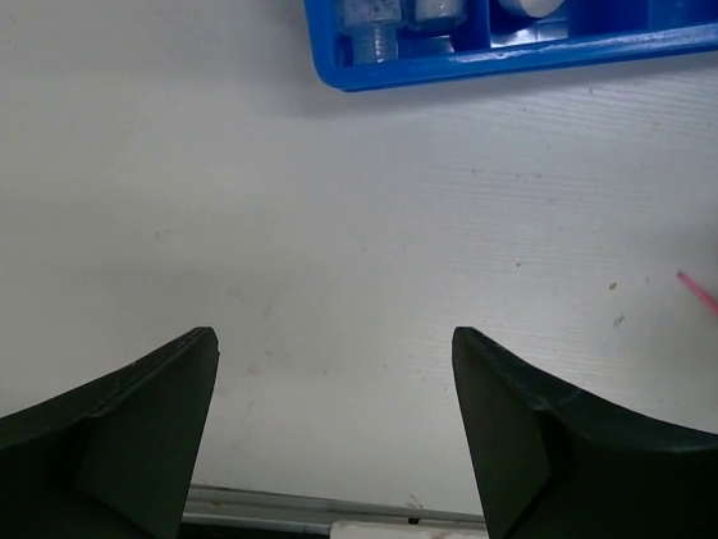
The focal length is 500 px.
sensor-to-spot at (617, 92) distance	32.8 cm
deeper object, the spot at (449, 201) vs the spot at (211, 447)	the spot at (211, 447)
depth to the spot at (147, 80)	33.2 cm
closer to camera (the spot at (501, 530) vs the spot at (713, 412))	the spot at (501, 530)
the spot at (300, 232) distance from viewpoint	35.6 cm
